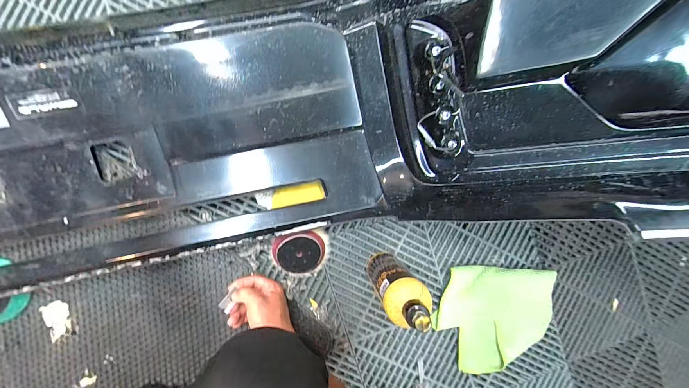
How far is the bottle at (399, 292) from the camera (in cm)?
45.3
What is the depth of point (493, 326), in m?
0.557
